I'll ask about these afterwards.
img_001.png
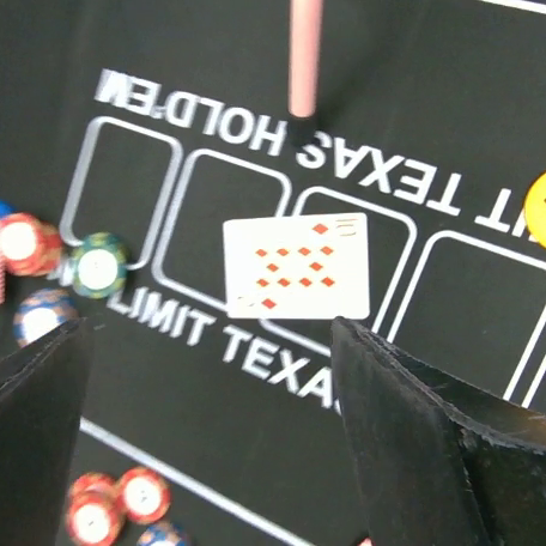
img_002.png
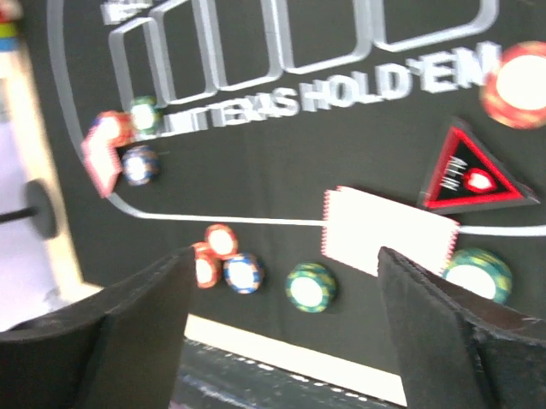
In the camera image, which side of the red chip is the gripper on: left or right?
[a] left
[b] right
a
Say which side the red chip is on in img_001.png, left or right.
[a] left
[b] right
a
